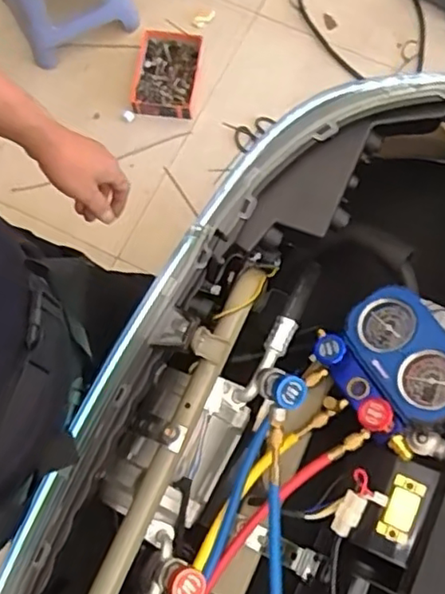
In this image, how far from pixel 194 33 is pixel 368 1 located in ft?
1.619

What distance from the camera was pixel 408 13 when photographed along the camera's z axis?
1.687 meters

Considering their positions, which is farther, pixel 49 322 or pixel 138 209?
pixel 138 209

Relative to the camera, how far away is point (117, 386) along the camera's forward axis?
1.975ft

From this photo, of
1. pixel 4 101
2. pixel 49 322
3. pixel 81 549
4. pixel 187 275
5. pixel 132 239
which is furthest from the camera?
pixel 132 239

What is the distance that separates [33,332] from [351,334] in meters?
0.374

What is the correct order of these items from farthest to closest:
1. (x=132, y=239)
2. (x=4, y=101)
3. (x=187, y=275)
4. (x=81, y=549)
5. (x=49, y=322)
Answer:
1. (x=132, y=239)
2. (x=81, y=549)
3. (x=187, y=275)
4. (x=4, y=101)
5. (x=49, y=322)

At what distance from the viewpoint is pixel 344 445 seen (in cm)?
64.5

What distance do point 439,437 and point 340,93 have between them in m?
0.395

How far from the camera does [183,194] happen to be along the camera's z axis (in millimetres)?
1578

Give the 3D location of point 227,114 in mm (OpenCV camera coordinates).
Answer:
(13, -477, 1615)

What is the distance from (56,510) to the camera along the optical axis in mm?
573

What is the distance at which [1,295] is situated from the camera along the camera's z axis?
15.60 inches

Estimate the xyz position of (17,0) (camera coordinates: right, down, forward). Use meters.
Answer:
(-0.493, -0.713, 1.484)

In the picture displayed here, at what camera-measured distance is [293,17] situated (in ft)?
5.529

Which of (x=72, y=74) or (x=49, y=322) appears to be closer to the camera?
(x=49, y=322)

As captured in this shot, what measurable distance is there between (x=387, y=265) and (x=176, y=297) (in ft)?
0.884

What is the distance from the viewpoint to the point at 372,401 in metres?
0.610

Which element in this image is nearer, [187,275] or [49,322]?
[49,322]

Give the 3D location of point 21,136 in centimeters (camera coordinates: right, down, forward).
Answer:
(-19.2, -15.2, 58.5)

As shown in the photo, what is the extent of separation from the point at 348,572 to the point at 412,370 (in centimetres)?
22.3

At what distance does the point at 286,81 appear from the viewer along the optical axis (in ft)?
5.391

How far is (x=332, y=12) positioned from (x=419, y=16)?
23.5cm
